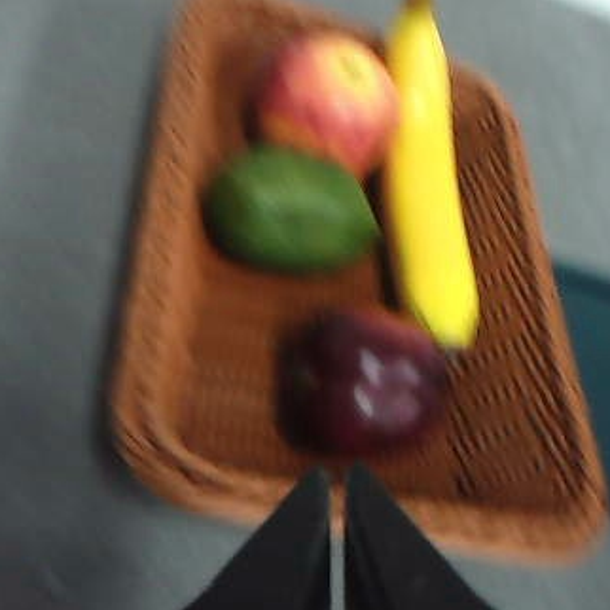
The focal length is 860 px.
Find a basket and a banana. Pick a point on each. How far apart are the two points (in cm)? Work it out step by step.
Basket: pixel (506, 484), depth ≈ 36.6 cm
Banana: pixel (430, 254), depth ≈ 40.3 cm
Difference in the image plane ≈ 10.3 cm
Depth difference = 40.3 - 36.6 = 3.7 cm
Total distance = √(difference in the image plane² + depth difference²) = √(10.3² + 3.7²) = 10.9 cm
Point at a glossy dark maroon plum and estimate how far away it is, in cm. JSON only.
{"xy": [364, 370], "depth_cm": 32.5}
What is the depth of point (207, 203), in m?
0.39
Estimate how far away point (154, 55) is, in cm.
47.3
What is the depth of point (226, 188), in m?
0.37
